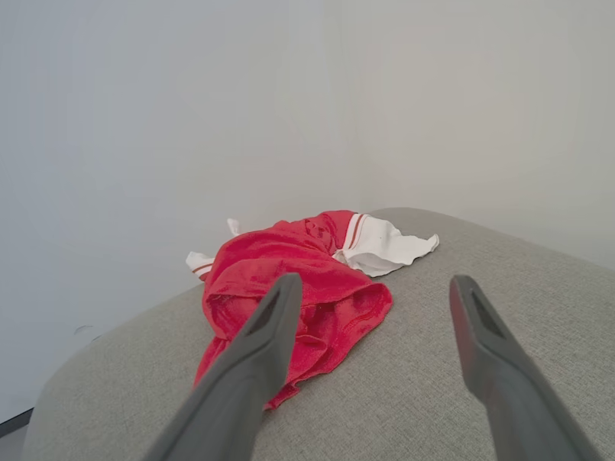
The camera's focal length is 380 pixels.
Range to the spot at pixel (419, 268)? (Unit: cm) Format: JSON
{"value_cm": 39.0}

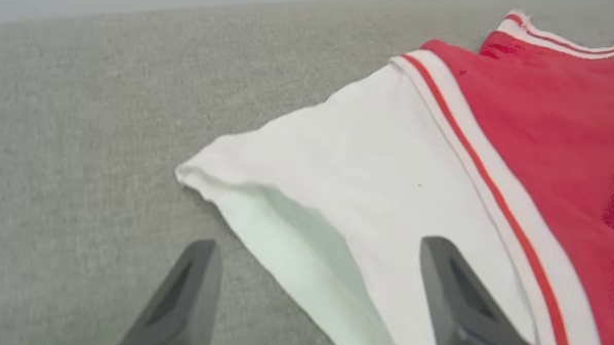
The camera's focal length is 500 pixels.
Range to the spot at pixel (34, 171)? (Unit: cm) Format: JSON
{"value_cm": 20.4}

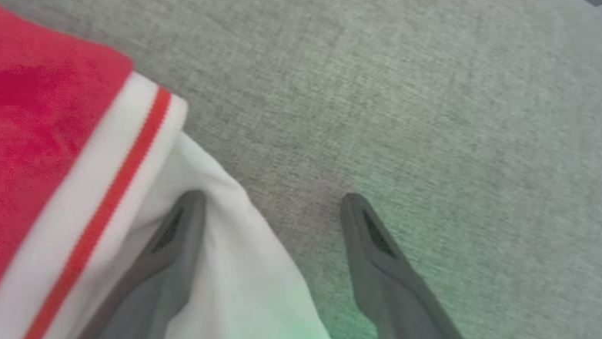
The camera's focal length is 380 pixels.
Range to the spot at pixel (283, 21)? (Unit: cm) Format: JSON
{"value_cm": 11.4}

